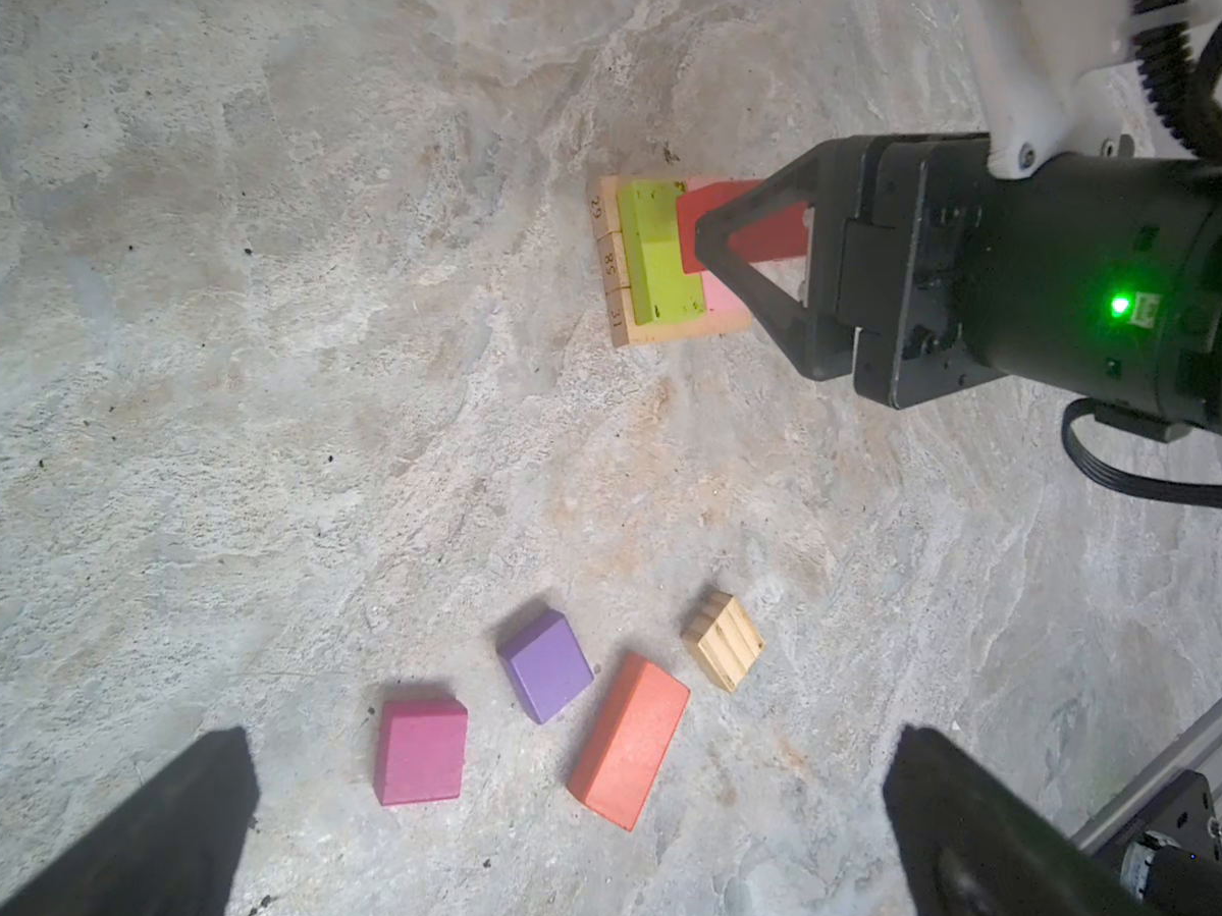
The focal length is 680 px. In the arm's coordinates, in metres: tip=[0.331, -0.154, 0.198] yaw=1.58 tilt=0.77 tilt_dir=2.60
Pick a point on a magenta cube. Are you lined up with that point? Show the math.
Magenta cube: pixel (425, 730)
Where the gripper would land if lowered straight down: (340, 598)
Gap right in the image ≈ 0.031 m
Gap up in the image ≈ -0.044 m
Image right, in the arm's axes = (cos(yaw), sin(yaw)) = (cos(1.58), sin(1.58)) = (-0.009, 1.000)
Image up, in the arm's axes = (-sin(yaw), cos(yaw)) = (-1.000, -0.009)
Move = gap right * image right + gap up * image up = 0.031 * (-0.009, 1.000) + (-0.044) * (-1.000, -0.009) = (0.044, 0.031) m
New position = tip + move = (0.331, -0.154) + (0.044, 0.031) = (0.375, -0.123) m
Distance to move = sqrt(0.044^2 + 0.031^2) = 0.054 m
Lined up (within 0.02 m)? 0.054 >= 0.02, so no
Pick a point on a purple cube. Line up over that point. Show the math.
Purple cube: pixel (547, 666)
Where the gripper would land if lowered straight down: (340, 598)
Gap right in the image ≈ 0.081 m
Gap up in the image ≈ -0.029 m
Image right, in the arm's axes = (cos(yaw), sin(yaw)) = (cos(1.58), sin(1.58)) = (-0.009, 1.000)
Image up, in the arm's axes = (-sin(yaw), cos(yaw)) = (-1.000, -0.009)
Move = gap right * image right + gap up * image up = 0.081 * (-0.009, 1.000) + (-0.029) * (-1.000, -0.009) = (0.028, 0.081) m
New position = tip + move = (0.331, -0.154) + (0.028, 0.081) = (0.359, -0.073) m
Distance to move = sqrt(0.028^2 + 0.081^2) = 0.086 m
Lined up already (within 0.02 m)? 0.086 >= 0.02, so no
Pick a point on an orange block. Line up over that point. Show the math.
Orange block: pixel (642, 712)
Where the gripper would land if lowered straight down: (340, 598)
Gap right in the image ≈ 0.127 m
Gap up in the image ≈ -0.052 m
Image right, in the arm's axes = (cos(yaw), sin(yaw)) = (cos(1.58), sin(1.58)) = (-0.009, 1.000)
Image up, in the arm's axes = (-sin(yaw), cos(yaw)) = (-1.000, -0.009)
Move = gap right * image right + gap up * image up = 0.127 * (-0.009, 1.000) + (-0.052) * (-1.000, -0.009) = (0.051, 0.127) m
New position = tip + move = (0.331, -0.154) + (0.051, 0.127) = (0.382, -0.027) m
Distance to move = sqrt(0.051^2 + 0.127^2) = 0.137 m
Lined up already (within 0.02 m)? 0.137 >= 0.02, so no
